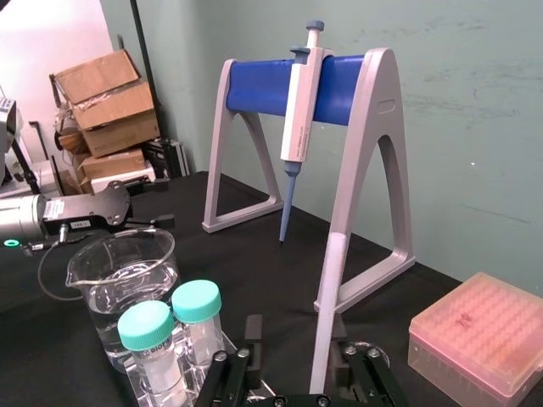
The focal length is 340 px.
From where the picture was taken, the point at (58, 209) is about 399 mm away.
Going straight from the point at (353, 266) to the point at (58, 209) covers 382 mm.
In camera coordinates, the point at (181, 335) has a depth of 237 mm.
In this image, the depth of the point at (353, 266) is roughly 463 mm.
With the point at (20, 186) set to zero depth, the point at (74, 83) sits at 435 mm.
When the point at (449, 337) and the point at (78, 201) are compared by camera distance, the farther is the point at (78, 201).
